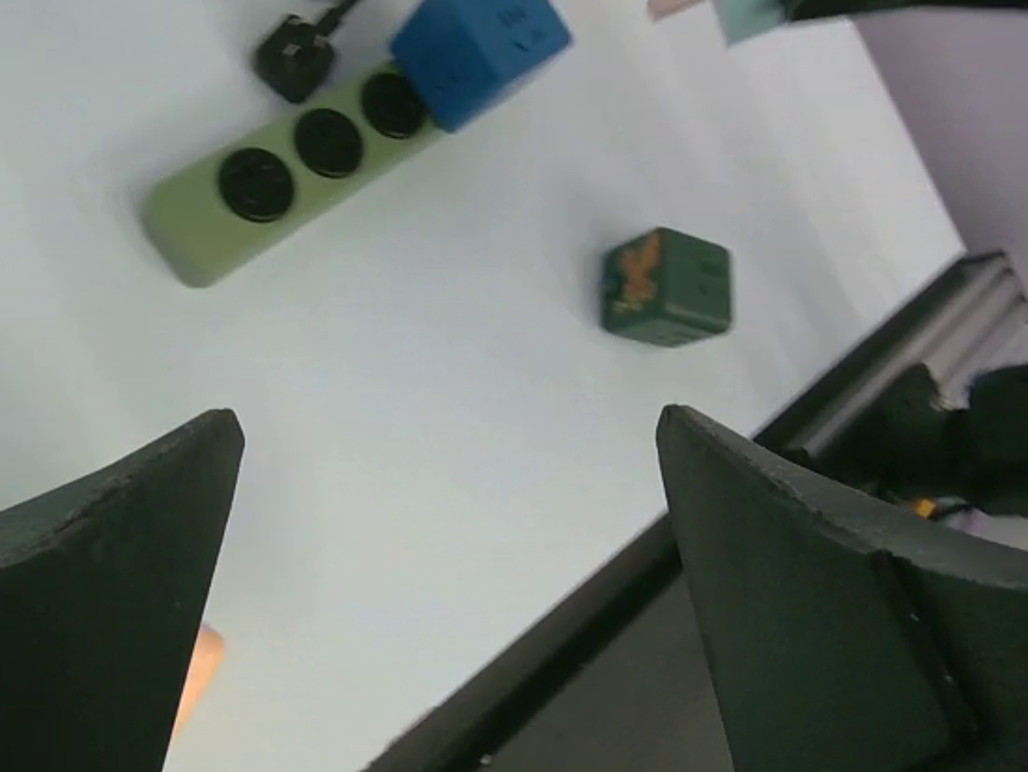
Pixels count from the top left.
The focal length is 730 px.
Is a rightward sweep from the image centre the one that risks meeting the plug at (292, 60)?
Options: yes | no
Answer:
no
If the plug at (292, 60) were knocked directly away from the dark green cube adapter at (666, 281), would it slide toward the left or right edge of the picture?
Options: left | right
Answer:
left
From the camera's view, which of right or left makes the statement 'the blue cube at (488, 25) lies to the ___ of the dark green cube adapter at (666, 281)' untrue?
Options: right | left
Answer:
right
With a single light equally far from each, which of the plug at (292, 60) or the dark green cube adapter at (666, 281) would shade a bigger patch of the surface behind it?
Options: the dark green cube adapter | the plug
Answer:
the dark green cube adapter
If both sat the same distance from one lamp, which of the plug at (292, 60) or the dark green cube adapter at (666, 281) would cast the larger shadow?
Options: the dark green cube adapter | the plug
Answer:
the dark green cube adapter
